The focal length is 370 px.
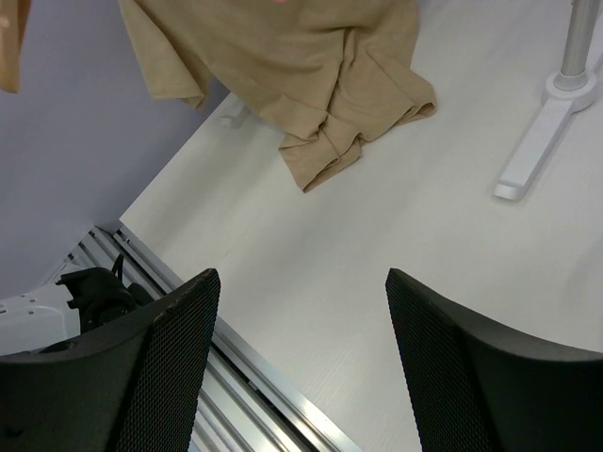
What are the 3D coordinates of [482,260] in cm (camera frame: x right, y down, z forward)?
(20.8, 3.5, 42.9)

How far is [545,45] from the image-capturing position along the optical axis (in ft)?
1.763

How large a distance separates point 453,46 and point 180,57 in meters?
0.442

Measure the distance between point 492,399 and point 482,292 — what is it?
386 millimetres

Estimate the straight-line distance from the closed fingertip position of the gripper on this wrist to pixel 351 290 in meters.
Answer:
0.335

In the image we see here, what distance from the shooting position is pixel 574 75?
1.467 ft

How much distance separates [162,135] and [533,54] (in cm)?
67.7

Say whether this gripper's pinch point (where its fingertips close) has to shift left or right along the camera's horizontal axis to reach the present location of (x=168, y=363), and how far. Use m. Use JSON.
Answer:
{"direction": "left", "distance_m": 0.034}

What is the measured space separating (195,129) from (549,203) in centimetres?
68.0

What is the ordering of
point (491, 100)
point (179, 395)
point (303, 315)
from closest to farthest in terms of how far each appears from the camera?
point (179, 395) → point (303, 315) → point (491, 100)

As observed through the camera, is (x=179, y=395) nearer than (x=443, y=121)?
Yes

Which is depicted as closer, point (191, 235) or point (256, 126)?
point (191, 235)

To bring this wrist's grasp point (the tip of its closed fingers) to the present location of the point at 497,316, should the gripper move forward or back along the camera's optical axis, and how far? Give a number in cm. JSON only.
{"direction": "forward", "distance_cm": 24.7}

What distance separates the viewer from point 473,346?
7.5 centimetres

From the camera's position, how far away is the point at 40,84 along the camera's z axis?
0.581m

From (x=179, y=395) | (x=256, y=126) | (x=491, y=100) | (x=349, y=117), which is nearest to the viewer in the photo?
(x=179, y=395)

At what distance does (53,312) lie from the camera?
1.341 feet

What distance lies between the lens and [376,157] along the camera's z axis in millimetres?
557

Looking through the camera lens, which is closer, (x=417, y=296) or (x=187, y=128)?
(x=417, y=296)

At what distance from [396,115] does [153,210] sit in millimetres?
470

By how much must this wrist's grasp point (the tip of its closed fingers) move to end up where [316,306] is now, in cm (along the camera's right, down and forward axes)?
(1.6, 8.0, 33.3)

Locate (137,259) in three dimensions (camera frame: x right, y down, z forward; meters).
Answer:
(-0.303, 0.053, 0.661)

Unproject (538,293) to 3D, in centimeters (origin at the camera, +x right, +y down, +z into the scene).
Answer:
(25.0, 6.8, 39.1)

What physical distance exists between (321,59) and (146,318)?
641 millimetres

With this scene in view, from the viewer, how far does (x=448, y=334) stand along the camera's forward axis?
0.286 ft

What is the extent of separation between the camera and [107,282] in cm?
46.7

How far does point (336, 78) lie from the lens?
2.086 feet
